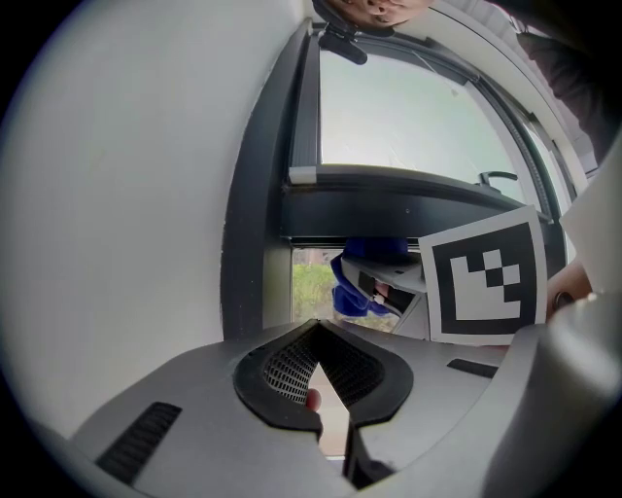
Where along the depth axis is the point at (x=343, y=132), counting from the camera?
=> 27.1 centimeters
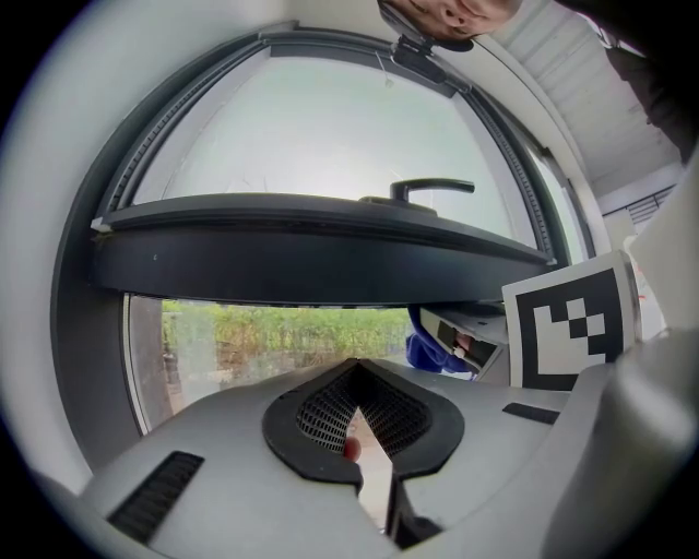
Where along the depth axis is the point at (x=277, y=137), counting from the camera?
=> 22.2 centimeters
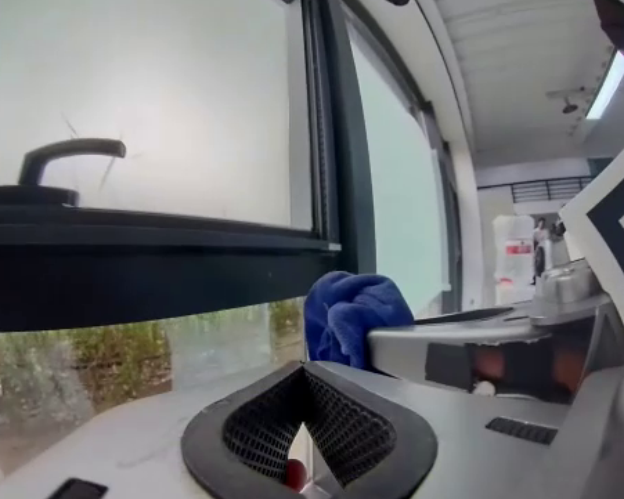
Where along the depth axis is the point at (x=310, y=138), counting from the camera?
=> 36.2 centimeters
